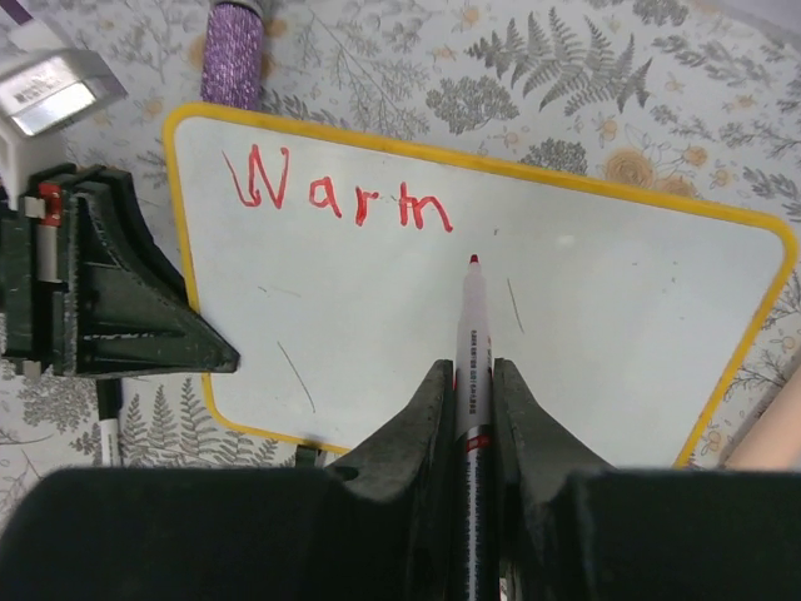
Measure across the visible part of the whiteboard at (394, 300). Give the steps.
Physical size ≈ 29.7 cm
Opposite edges: (182, 259), (736, 367)
Size in the image = sqrt((736 - 182)^2 + (367 - 259)^2) = 564 px
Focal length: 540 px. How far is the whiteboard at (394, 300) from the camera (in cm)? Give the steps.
Distance = focal length * physical size / size in the image = 540 * 29.7 / 564 = 28.4 cm
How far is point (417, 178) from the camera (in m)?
0.248
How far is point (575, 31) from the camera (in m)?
0.461
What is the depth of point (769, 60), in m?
0.459
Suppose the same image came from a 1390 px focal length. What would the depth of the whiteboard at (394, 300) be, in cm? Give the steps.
Distance = focal length * physical size / size in the image = 1390 * 29.7 / 564 = 73.2 cm
